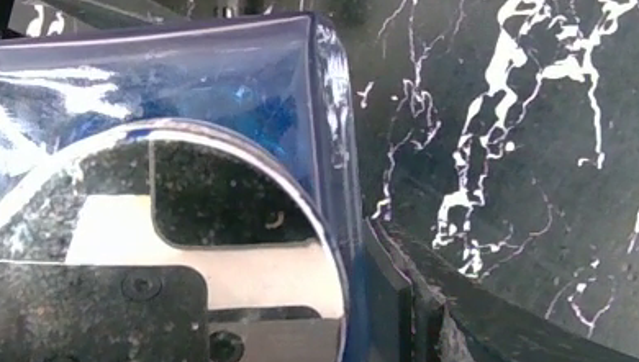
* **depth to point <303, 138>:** 10 centimetres
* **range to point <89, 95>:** 10 centimetres
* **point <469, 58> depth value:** 37 centimetres
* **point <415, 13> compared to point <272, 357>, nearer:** Point <272, 357>
